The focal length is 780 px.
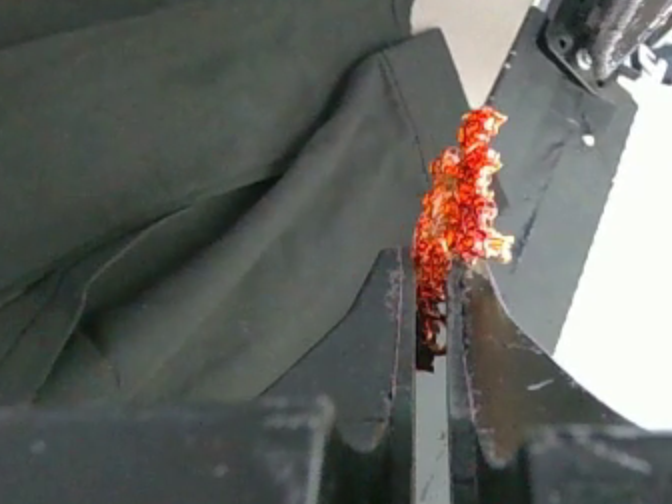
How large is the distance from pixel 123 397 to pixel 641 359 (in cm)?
34.8

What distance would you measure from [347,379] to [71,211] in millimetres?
256

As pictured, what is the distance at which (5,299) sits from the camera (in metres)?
0.306

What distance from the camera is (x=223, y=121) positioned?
35.4cm

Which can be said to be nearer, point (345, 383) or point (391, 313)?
point (345, 383)

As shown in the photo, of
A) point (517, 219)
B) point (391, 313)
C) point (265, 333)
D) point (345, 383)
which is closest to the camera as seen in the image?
point (345, 383)

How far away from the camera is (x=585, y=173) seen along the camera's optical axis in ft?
1.595

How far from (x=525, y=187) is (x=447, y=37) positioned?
101 mm

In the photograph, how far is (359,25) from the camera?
0.396 m

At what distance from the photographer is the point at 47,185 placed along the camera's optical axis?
12.43 inches

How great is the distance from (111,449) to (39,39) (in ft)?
1.011

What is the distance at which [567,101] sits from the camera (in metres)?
0.482

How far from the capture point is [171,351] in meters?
0.316

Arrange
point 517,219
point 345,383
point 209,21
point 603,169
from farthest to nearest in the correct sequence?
point 603,169
point 517,219
point 209,21
point 345,383

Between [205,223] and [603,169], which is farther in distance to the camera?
[603,169]

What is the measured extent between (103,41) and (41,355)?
118 mm

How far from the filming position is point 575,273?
0.478m

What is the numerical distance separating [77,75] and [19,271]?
7.8 cm

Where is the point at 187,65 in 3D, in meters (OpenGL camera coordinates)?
(-0.065, 0.083, -0.347)

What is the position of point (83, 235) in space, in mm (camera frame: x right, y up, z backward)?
(-98, 8, -320)

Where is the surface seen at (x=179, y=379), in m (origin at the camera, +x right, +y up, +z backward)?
(-0.064, -0.052, -0.342)

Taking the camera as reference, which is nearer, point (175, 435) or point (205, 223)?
point (175, 435)

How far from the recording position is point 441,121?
418 mm
